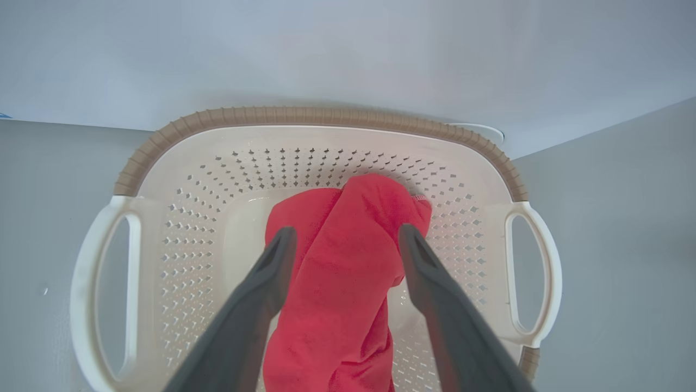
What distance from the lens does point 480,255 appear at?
0.21 meters

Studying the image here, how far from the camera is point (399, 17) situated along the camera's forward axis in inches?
5.37

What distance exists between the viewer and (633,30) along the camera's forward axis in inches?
5.29

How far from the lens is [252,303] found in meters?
0.07

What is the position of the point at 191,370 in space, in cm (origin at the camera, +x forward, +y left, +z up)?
(5.4, 3.3, -3.3)

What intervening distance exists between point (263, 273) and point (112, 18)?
6.63 inches

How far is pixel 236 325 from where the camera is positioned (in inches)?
2.56

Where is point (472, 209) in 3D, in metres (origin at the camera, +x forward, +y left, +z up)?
(0.222, -0.105, 0.003)

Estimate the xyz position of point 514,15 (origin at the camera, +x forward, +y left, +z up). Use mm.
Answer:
(132, -87, 103)

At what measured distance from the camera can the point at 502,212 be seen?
200mm

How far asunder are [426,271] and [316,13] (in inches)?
5.48

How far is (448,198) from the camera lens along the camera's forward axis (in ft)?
0.77

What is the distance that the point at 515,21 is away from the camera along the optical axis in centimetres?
13.6

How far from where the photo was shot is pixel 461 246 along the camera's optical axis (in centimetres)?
23.1
